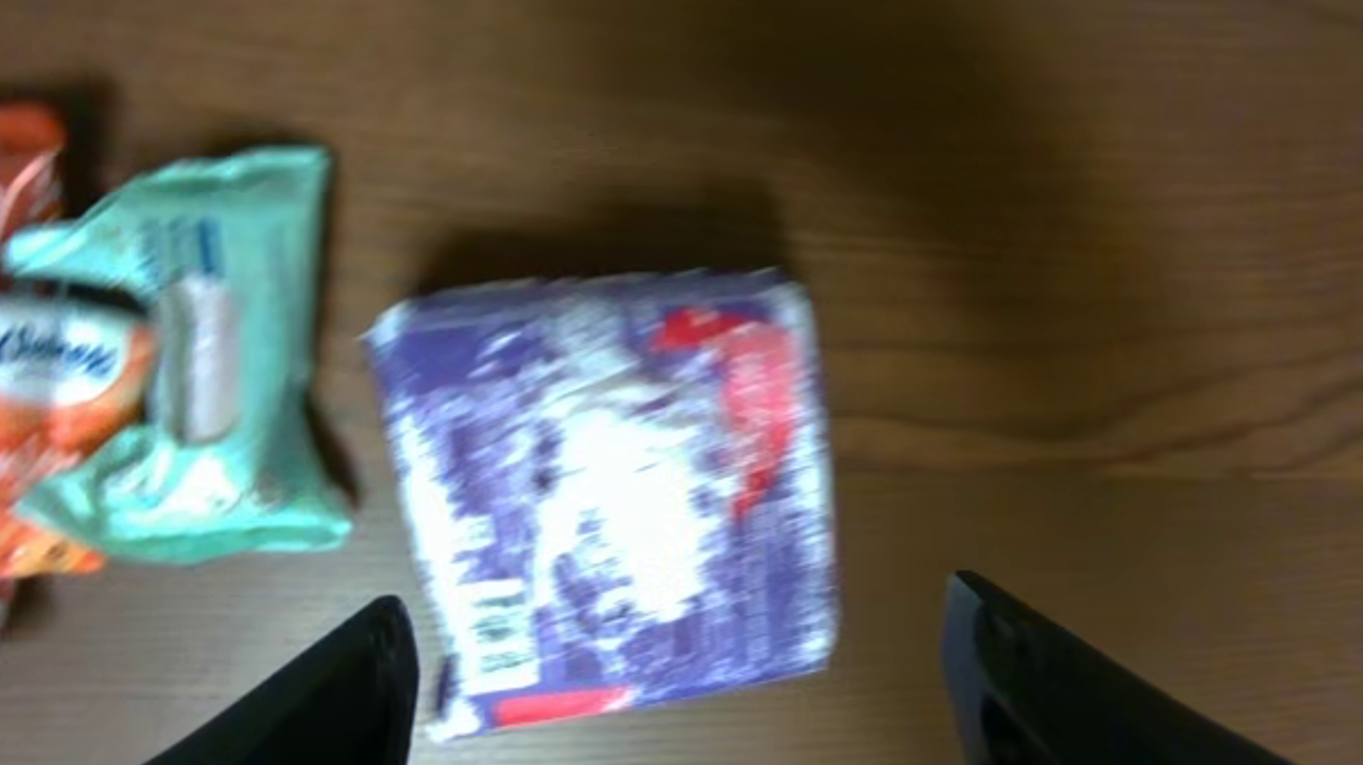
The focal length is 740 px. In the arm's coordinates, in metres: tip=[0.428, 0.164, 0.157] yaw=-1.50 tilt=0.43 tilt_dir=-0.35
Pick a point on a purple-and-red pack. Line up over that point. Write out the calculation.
Purple-and-red pack: at (603, 406)
Where the gripper would land: (589, 492)
Gap right in the image: about 0.004 m
Gap up in the image: about 0.023 m
Image right, in the arm's axes = (cos(yaw), sin(yaw)) = (cos(-1.50), sin(-1.50)) = (0.071, -0.997)
Image up, in the arm's axes = (-sin(yaw), cos(yaw)) = (0.997, 0.071)
Move = gap right * image right + gap up * image up = 0.004 * (0.071, -0.997) + 0.023 * (0.997, 0.071) = (0.023, -0.002) m
Goal = tip + move = (0.428, 0.164) + (0.023, -0.002) = (0.451, 0.162) m
Length of the move = sqrt(0.023^2 + (-0.002)^2) = 0.023 m
Lined up before the move (within 0.02 m)? 0.023 >= 0.02, so no
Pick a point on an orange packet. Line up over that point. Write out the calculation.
Orange packet: at (44, 358)
Where the gripper would land: (589, 492)
Gap right in the image: about -0.142 m
Gap up in the image: about 0.035 m
Image right, in the arm's axes = (cos(yaw), sin(yaw)) = (cos(-1.50), sin(-1.50)) = (0.071, -0.997)
Image up, in the arm's axes = (-sin(yaw), cos(yaw)) = (0.997, 0.071)
Move = gap right * image right + gap up * image up = -0.142 * (0.071, -0.997) + 0.035 * (0.997, 0.071) = (0.025, 0.144) m
Goal = tip + move = (0.428, 0.164) + (0.025, 0.144) = (0.453, 0.308) m
Length of the move = sqrt(0.025^2 + 0.144^2) = 0.146 m
Lined up before the move (within 0.02 m)? 0.146 >= 0.02, so no
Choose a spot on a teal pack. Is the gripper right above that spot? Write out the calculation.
Teal pack: at (204, 485)
Where the gripper would land: (589, 492)
Gap right in the image: about -0.102 m
Gap up in the image: about 0.001 m
Image right, in the arm's axes = (cos(yaw), sin(yaw)) = (cos(-1.50), sin(-1.50)) = (0.071, -0.997)
Image up, in the arm's axes = (-sin(yaw), cos(yaw)) = (0.997, 0.071)
Move = gap right * image right + gap up * image up = -0.102 * (0.071, -0.997) + 0.001 * (0.997, 0.071) = (-0.006, 0.102) m
Goal = tip + move = (0.428, 0.164) + (-0.006, 0.102) = (0.422, 0.266) m
Length of the move = sqrt((-0.006)^2 + 0.102^2) = 0.102 m
Lined up (within 0.02 m)? 0.102 >= 0.02, so no
